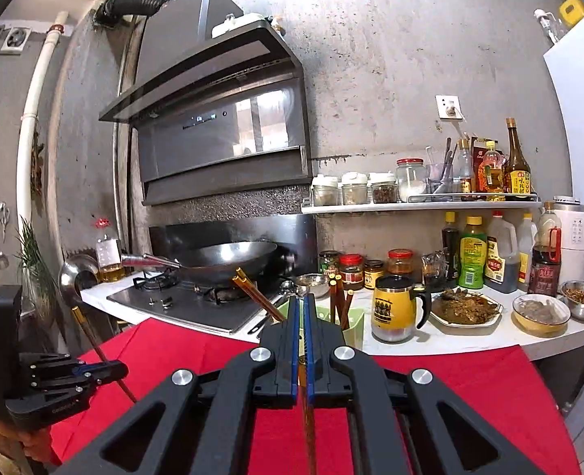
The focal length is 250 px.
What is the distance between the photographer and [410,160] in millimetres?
653

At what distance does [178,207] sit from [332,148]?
76.4cm

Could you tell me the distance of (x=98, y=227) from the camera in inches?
43.53

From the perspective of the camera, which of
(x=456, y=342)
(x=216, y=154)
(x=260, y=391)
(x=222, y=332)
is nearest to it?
(x=260, y=391)

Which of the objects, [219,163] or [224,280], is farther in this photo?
[219,163]

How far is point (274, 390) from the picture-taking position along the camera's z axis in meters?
0.065

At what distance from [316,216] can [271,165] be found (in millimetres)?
247

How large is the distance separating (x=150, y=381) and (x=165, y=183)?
948 mm

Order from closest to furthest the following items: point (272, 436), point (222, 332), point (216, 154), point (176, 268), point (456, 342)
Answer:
point (272, 436)
point (456, 342)
point (222, 332)
point (176, 268)
point (216, 154)

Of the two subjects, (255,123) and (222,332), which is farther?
(255,123)

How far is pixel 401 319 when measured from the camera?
0.462m

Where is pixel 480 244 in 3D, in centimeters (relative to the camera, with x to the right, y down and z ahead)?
(59.6, 2.0, 63.2)

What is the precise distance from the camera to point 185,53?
58.9cm

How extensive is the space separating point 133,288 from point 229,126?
2.651 feet

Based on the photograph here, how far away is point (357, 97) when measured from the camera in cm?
76.0

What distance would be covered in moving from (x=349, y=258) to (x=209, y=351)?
0.525 metres

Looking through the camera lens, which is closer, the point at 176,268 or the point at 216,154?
the point at 176,268

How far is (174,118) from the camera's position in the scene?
3.163 feet

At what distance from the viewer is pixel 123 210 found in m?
1.249

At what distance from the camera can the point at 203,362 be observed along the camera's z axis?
46.2 centimetres

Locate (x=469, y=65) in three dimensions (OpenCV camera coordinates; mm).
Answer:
(636, -631, 574)

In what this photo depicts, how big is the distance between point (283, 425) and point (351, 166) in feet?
2.517

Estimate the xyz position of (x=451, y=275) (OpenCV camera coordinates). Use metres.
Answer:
(0.523, 0.122, 0.695)
